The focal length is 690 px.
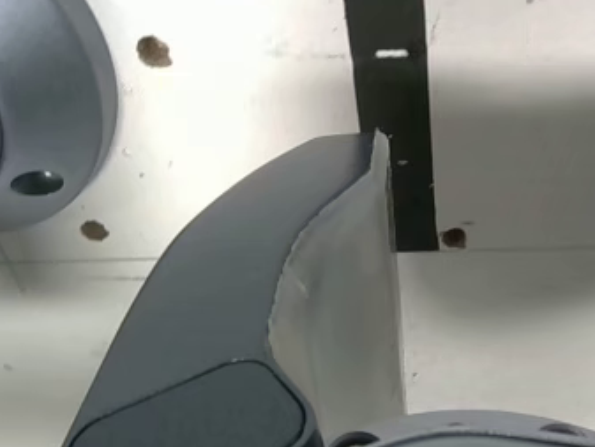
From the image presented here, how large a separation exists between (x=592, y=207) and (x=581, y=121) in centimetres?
3.1

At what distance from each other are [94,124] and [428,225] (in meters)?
0.100

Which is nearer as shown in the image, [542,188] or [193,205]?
[542,188]

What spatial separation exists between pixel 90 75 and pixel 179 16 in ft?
0.090

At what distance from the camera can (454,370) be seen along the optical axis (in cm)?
25.1

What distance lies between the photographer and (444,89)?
181 millimetres

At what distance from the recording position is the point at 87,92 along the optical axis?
7.33 inches

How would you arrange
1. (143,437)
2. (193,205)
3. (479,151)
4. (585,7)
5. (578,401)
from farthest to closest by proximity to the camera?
1. (578,401)
2. (193,205)
3. (479,151)
4. (585,7)
5. (143,437)

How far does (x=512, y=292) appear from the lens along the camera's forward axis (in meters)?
0.223

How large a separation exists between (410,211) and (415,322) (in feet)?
0.160

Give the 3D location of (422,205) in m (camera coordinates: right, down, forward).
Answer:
(0.038, -0.005, 0.206)

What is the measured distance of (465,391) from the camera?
0.259 metres

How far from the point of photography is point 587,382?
0.811 ft

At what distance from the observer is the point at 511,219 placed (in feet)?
0.673

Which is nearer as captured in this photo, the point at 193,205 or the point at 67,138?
the point at 67,138

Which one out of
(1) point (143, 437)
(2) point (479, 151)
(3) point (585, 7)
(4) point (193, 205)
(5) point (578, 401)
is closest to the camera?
(1) point (143, 437)

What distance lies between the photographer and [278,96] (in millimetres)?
190

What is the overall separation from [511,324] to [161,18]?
14.9cm

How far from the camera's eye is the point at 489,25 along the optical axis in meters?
0.168

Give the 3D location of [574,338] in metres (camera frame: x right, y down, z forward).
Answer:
(0.097, 0.040, 0.233)

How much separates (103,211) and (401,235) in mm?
94

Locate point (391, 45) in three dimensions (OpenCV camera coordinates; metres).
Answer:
(0.024, -0.046, 0.175)

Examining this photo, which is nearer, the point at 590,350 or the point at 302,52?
the point at 302,52
